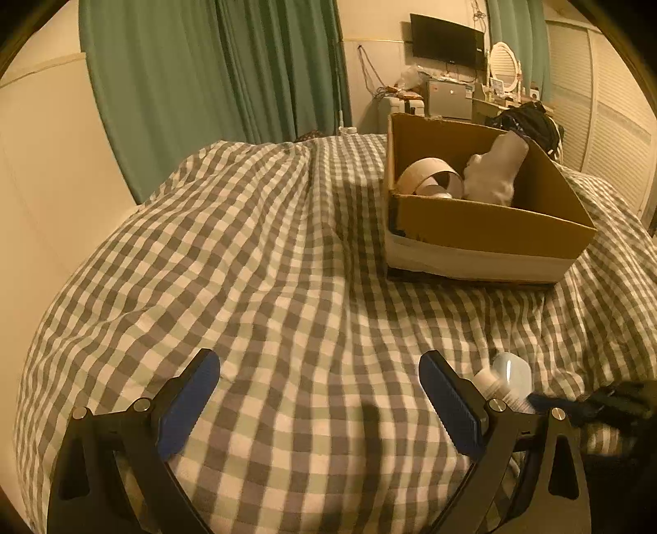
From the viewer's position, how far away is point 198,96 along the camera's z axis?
3.231ft

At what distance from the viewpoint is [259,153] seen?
0.280 metres

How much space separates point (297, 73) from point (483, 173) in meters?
2.107

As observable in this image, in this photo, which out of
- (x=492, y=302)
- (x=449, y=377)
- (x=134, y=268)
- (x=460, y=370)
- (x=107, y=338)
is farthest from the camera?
(x=492, y=302)

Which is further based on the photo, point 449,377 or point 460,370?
point 460,370

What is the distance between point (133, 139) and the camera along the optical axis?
23.15 inches

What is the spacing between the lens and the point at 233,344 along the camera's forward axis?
13.8cm

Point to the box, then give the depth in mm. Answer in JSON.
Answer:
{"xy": [485, 229], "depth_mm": 164}

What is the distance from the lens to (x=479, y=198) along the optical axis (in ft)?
0.838

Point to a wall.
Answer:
(44,173)

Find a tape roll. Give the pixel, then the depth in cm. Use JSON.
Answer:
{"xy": [431, 175], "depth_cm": 22.6}

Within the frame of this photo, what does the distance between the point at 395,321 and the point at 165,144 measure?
3.557 feet

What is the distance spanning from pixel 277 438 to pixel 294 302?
95mm

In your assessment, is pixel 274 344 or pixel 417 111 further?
pixel 417 111

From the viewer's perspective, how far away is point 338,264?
216 mm

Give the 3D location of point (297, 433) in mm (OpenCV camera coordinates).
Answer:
(-10, 74, 106)

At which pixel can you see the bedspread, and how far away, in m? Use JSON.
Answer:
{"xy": [267, 267], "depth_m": 0.203}

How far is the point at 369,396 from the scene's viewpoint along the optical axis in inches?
5.50

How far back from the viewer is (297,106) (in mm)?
1802

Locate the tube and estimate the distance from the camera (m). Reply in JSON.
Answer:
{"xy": [498, 390], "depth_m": 0.149}

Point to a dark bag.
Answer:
(529,119)

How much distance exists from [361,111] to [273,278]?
2165mm

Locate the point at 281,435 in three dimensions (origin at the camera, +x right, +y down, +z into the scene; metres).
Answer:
(-0.017, 0.072, 0.101)
